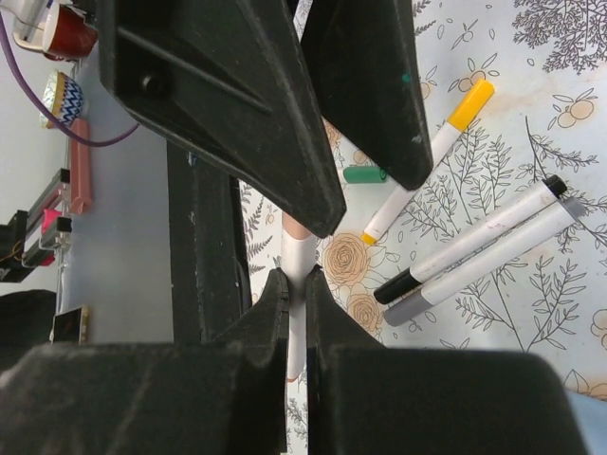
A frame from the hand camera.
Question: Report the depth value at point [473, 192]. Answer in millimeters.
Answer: Point [473, 192] sits about 220 mm away.

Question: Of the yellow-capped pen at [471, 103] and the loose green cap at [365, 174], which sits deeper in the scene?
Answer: I think the loose green cap.

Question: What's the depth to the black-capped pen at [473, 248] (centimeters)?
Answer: Depth: 20.6 cm.

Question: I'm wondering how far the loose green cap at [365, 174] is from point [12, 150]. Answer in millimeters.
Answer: It comes to 2225 mm.

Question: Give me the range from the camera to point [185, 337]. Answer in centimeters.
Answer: That's 40.3 cm.

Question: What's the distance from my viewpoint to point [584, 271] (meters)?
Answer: It's roughly 0.179 m from the lens.

